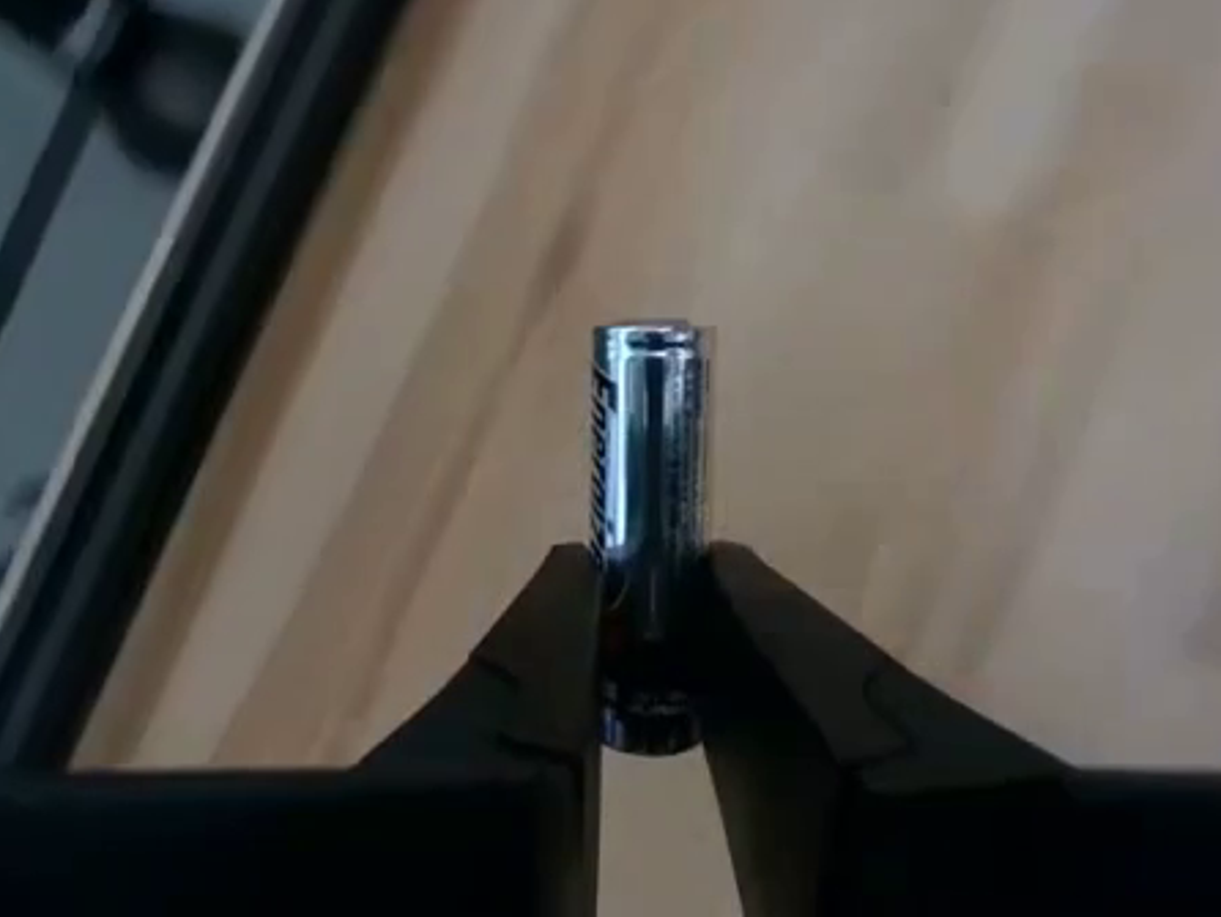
Taking its longest dimension, the battery measures about 5 centimeters.
The camera is separated from the battery by 9 centimeters.
